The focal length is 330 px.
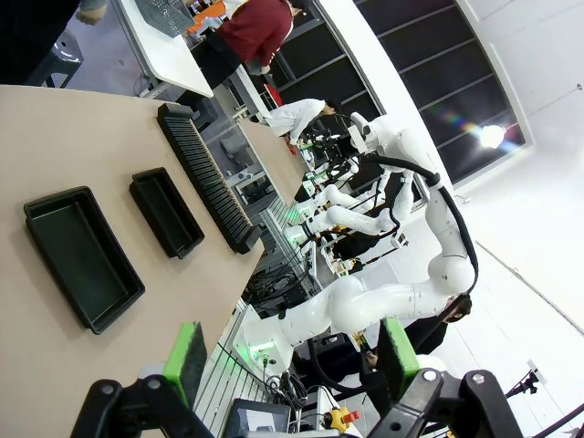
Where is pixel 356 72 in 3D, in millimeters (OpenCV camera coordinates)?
(953, -2240, 4475)

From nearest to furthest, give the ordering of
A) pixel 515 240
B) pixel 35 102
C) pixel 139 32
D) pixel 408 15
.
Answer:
pixel 35 102 → pixel 139 32 → pixel 515 240 → pixel 408 15

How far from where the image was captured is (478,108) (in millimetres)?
4373

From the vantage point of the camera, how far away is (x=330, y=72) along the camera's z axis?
14.801 ft

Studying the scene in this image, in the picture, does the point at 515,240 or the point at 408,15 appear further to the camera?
the point at 408,15

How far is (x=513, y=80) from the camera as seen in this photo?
377.8 cm

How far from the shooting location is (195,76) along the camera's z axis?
1.41 metres

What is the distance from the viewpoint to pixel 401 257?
409.4 centimetres

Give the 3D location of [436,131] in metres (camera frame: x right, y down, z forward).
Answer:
(2.204, -1.401, 4.567)

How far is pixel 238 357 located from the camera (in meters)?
0.90

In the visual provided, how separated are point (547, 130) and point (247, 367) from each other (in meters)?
4.89

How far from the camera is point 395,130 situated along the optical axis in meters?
0.91

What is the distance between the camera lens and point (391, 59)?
171.21 inches

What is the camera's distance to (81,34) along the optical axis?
2.10m

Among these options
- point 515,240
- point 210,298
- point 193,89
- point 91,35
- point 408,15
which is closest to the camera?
point 210,298

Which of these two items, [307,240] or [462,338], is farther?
[462,338]

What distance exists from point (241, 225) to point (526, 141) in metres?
5.25

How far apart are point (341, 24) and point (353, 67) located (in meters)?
0.69

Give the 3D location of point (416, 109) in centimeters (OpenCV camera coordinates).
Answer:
(185.3, -169.3, 447.2)

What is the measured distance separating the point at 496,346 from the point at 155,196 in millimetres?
2979

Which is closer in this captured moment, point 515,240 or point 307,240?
point 307,240

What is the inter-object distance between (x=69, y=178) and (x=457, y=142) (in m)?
5.20

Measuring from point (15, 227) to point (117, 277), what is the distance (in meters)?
0.19
